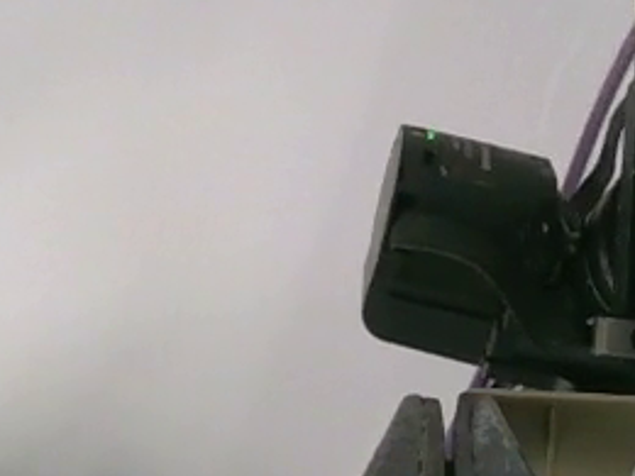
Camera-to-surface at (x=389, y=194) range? about 33.8 cm
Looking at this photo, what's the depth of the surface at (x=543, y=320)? about 33.6 cm
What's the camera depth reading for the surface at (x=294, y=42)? about 66.2 cm
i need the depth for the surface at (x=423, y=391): about 73.0 cm
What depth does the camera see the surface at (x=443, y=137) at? about 34.5 cm
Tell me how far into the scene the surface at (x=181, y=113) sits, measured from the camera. about 68.0 cm
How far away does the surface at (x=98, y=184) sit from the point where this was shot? about 69.7 cm
